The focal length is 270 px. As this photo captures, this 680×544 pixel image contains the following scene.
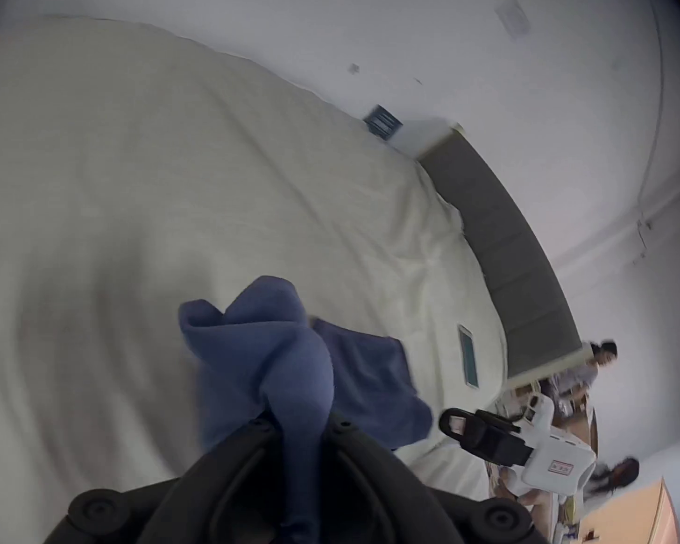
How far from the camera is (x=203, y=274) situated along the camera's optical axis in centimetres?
25.0

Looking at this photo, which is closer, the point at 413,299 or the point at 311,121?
the point at 413,299

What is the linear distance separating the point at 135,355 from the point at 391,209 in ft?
2.089

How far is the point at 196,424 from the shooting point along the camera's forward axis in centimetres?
17.7

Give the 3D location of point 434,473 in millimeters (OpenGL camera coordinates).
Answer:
(183, -350, -364)

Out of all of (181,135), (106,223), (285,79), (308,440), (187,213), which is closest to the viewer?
(308,440)

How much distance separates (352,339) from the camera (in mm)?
345

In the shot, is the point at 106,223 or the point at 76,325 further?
the point at 106,223

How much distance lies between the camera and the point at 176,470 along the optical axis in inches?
5.69

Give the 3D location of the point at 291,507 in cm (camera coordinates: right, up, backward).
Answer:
(-1.5, -8.6, -7.0)

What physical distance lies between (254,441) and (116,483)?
0.178m

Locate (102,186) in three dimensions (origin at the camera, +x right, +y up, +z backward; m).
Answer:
(-0.254, 0.104, -0.201)

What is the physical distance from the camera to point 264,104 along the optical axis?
1.790ft

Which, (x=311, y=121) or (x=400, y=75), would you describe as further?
(x=400, y=75)

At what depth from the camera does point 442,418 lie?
27.1 cm

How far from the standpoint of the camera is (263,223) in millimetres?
344

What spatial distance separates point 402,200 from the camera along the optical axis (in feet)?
2.546

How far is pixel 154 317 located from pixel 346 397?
0.733 feet

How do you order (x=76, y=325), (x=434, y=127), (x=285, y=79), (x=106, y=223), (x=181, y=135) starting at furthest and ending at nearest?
1. (x=434, y=127)
2. (x=285, y=79)
3. (x=181, y=135)
4. (x=106, y=223)
5. (x=76, y=325)

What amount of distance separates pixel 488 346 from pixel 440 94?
113.8cm

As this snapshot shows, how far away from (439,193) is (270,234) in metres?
1.032

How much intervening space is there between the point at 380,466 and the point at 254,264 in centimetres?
27.4

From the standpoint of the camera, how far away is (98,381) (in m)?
0.135
